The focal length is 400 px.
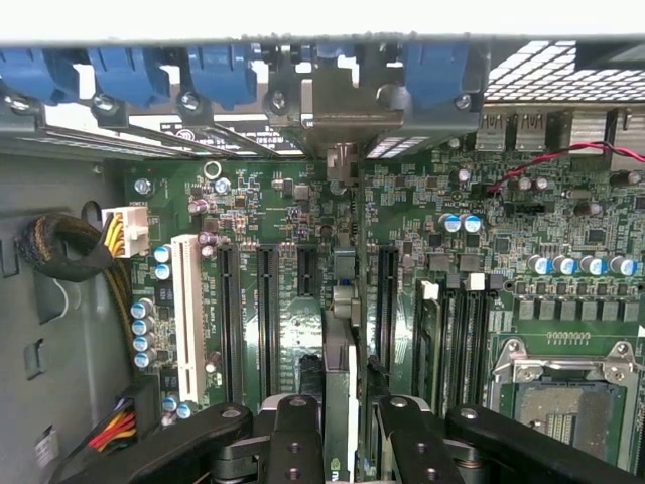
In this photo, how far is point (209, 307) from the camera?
0.210 metres

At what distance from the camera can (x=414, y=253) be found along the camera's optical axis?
0.202 metres

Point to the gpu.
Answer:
(341, 348)

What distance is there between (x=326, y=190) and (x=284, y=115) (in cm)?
10.9

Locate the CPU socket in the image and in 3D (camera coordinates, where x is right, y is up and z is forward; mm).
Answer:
(564,403), at (129, -83, 208)

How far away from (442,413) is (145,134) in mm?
195

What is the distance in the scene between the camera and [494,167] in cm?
19.3

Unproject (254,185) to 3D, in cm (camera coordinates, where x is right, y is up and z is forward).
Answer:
(-3.4, 3.1, 20.1)

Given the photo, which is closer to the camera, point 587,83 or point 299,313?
point 587,83

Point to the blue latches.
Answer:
(218,72)

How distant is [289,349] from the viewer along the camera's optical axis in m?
0.211

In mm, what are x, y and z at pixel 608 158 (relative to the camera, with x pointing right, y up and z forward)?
(121, 37, 165)

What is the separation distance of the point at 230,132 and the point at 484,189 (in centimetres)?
13.4

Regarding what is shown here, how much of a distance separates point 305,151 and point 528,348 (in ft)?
0.501

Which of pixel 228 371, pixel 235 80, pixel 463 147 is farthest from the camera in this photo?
pixel 228 371

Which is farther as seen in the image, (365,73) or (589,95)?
(589,95)

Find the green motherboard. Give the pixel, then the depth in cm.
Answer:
(273, 202), 20.2 cm

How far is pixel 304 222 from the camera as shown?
20.2 cm

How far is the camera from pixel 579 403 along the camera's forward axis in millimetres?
208

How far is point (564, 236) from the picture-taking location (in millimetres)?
197

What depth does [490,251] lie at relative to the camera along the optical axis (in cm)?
20.0
